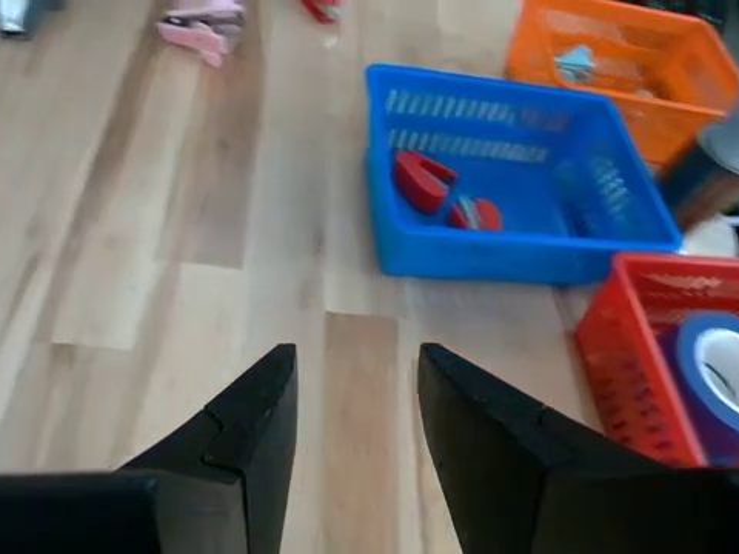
### Quick check: fingertips to the pink staple remover located at column 200, row 25, along the approach axis, how far?
28 centimetres

### distance left right from fingers to the blue basket located at column 535, row 145?
13 centimetres to the right

### What tool-frame translation puts the tip on the big blue tape roll located at column 733, row 368?
19 centimetres to the right / 7 centimetres down / 11 centimetres forward

